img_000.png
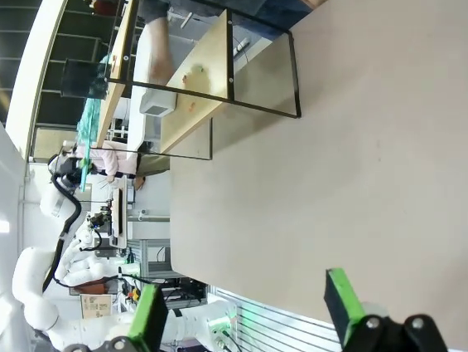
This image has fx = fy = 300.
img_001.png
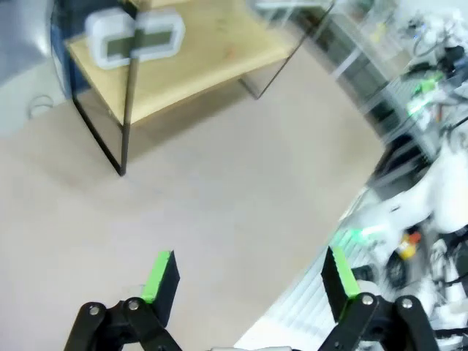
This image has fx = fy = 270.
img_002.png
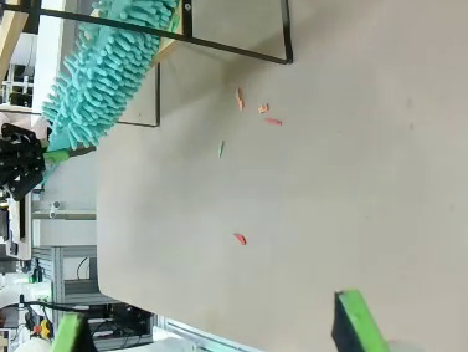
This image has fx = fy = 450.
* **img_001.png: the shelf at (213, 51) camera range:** 17.2 inches
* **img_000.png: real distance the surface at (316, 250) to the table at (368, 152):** 7.7 inches
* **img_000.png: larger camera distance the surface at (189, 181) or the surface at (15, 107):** the surface at (15, 107)
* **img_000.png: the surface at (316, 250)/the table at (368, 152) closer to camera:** the table at (368, 152)
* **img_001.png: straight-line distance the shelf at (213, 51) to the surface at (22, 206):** 17.4 inches
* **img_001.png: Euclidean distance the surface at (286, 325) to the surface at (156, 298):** 25.6 inches
